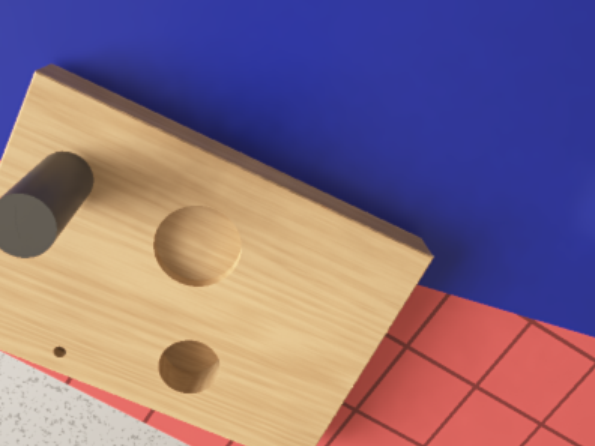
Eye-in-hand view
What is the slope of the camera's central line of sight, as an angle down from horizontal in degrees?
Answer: 69
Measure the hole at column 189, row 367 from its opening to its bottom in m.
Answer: 0.013
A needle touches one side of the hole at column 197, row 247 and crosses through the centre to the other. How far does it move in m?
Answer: 0.027
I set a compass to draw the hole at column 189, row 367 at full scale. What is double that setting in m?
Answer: 0.020
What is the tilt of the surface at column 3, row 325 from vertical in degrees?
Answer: 90
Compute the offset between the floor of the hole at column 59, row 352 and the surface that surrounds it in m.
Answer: 0.004
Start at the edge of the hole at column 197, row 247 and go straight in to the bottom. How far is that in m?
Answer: 0.005
